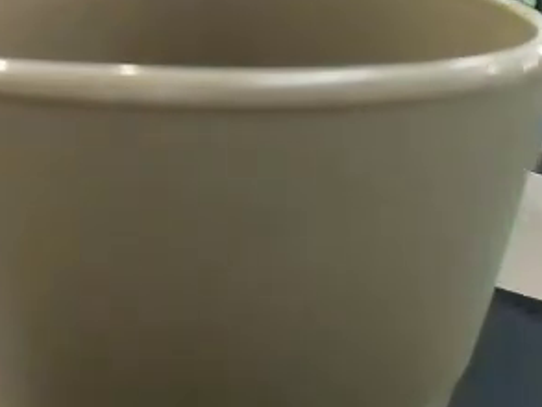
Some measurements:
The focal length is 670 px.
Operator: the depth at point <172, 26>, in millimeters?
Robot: It's roughly 108mm from the lens.
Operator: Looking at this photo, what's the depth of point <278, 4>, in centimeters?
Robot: The depth is 10.8cm.
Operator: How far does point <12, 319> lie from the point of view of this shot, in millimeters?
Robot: About 59mm from the camera.
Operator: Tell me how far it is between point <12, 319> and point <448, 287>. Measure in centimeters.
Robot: Looks like 4.2cm.
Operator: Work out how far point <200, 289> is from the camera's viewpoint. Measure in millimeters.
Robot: Point <200, 289> sits about 54mm away.
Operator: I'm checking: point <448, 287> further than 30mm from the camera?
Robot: yes
